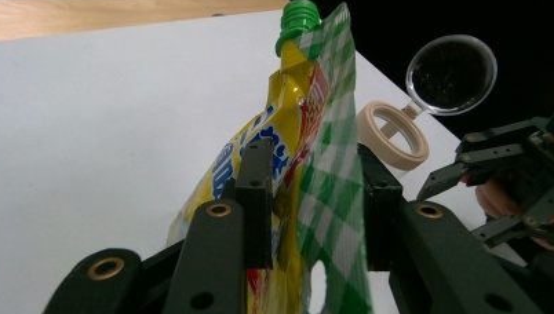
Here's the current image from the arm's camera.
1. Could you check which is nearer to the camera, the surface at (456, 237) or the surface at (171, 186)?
surface at (456, 237)
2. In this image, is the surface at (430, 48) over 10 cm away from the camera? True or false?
true
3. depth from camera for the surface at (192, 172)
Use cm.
27.6
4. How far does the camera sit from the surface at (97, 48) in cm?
31.5
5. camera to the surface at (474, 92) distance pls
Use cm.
30.6
